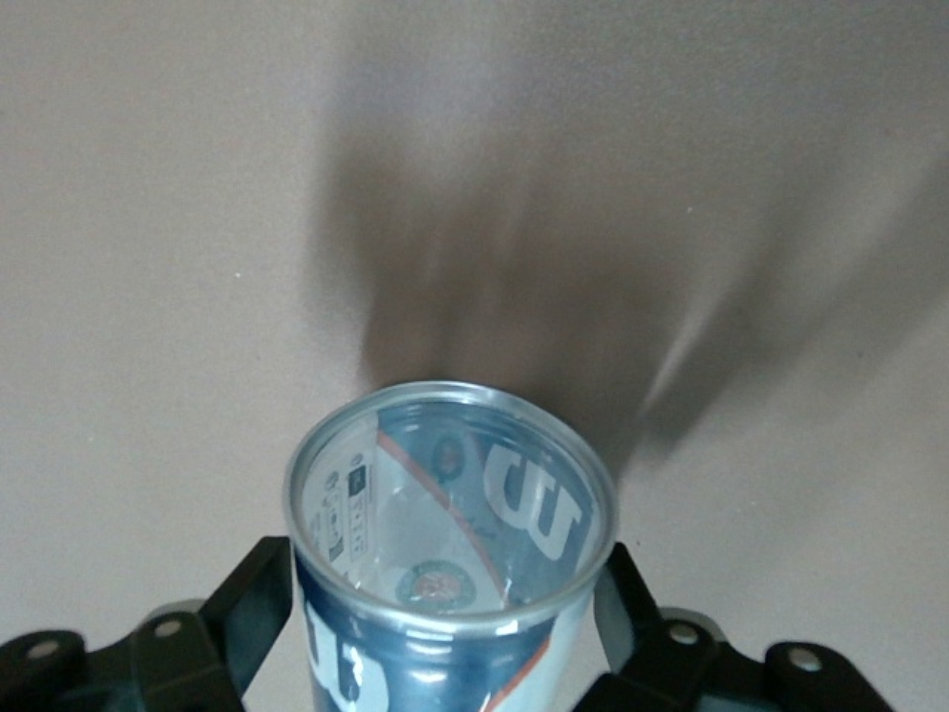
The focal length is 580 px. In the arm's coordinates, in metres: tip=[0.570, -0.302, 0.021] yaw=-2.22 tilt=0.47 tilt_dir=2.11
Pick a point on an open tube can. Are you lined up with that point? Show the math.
Open tube can: pixel (445, 556)
Going straight down, the gripper lands at: (448, 560)
Offset right in the picture ≈ 0.000 m
Offset up in the picture ≈ 0.000 m
Picture right, in the arm's axes = (cos(yaw), sin(yaw)) = (cos(-2.22), sin(-2.22)) = (-0.605, -0.797)
Picture up, in the arm's axes = (-sin(yaw), cos(yaw)) = (0.797, -0.605)
Move = offset right × picture right + offset up × picture up = 0.000 × (-0.605, -0.797) + 0.000 × (0.797, -0.605) = (0.000, 0.000) m
Goal = tip + move = (0.570, -0.302) + (0.000, 0.000) = (0.570, -0.302) m
Length of the move = √(0.000² + 0.000²) = 0.000 m
Lined up (within 0.02 m)? 0.000 < 0.02, so yes
